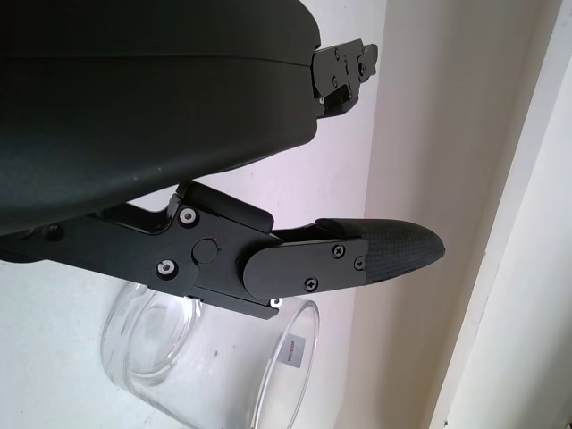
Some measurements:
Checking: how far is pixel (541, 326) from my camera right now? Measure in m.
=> 0.563 m.
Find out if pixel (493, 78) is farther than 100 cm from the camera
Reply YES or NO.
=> NO.
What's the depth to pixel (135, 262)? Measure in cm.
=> 8.2 cm.
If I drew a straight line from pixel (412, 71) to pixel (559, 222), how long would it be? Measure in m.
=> 0.300 m.
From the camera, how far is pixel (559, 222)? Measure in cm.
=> 49.4 cm.
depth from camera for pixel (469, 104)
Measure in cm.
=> 48.1 cm.
